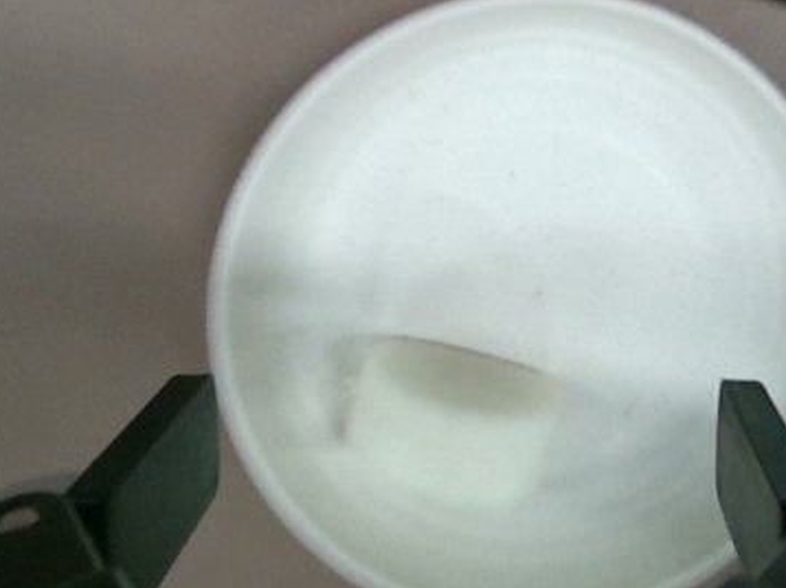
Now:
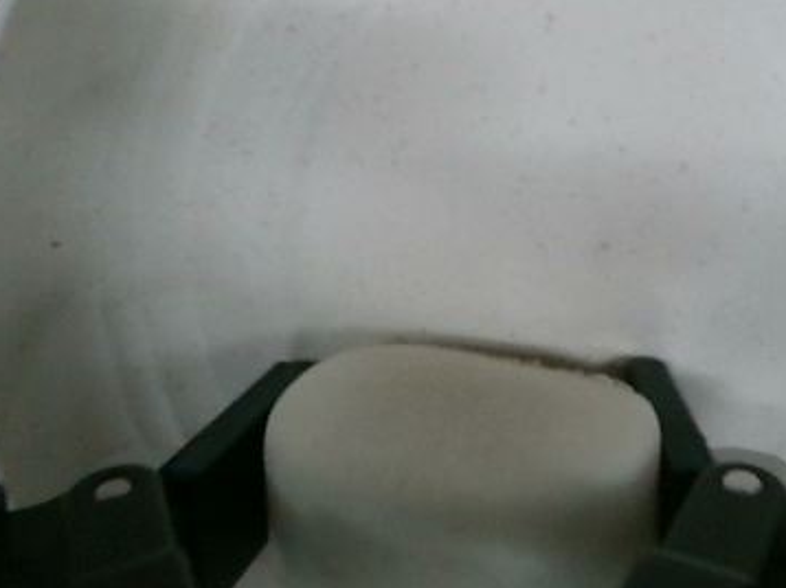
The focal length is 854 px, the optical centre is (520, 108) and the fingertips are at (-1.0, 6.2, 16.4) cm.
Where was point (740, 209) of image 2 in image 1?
[611, 274]
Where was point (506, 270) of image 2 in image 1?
[486, 305]
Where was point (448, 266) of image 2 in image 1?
[456, 303]
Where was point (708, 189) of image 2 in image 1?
[593, 264]
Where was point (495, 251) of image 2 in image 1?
[481, 295]
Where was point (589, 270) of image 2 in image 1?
[531, 306]
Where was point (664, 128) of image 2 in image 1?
[570, 231]
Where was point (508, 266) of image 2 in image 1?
[487, 303]
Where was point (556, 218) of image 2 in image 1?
[513, 278]
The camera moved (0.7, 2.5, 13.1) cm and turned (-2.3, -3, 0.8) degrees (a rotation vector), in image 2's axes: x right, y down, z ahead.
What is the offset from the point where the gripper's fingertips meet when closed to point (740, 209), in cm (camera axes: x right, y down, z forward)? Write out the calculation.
Match in image 1: (611, 274)
Lens distortion: small
With the camera's turn undone = (611, 274) rotated by (2.3, 3, -0.8) degrees = (658, 238)
Parallax in x = 658 - 740 = -82 px
Pixels from centre = 658 - 520 = 138 px
Depth = (focal length * move right - pixels from centre * move ahead) / parallax = (854 * 0.7 - 138 * 13.1) / (-82) = (597.8 - 1807.8) / (-82) = -1210 / (-82) = 14.8 cm
Right of the camera = (x - centre x) * depth / focal length = (740 - 520) * 14.8 / 854 = 3.8 cm
Down from the camera = (y - centre y) * depth / focal length = (209 - 108) * 14.8 / 854 = 1.8 cm
Offset = (right, down, depth) - fingertips = (3.8, 1.8, 14.8) - (-1.0, 6.2, 16.4) = (4.8, -4.4, -1.6) cm
Between the fingers? no
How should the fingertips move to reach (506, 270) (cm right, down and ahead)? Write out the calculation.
Match in image 1: (486, 305)
Lens distortion: small, but the shift is too small to rely on once the turn is undone
Depth by eye: about 14.5 cm
Right of the camera = (x - centre x) * depth / focal length = (506 - 520) * 14.5 / 854 = -0.2 cm
Down from the camera = (y - centre y) * depth / focal length = (270 - 108) * 14.5 / 854 = 2.8 cm
Offset = (right, down, depth) - fingertips = (-0.2, 2.8, 14.5) - (-1.0, 6.2, 16.4) = (0.8, -3.4, -1.9) cm
Between the fingers? no
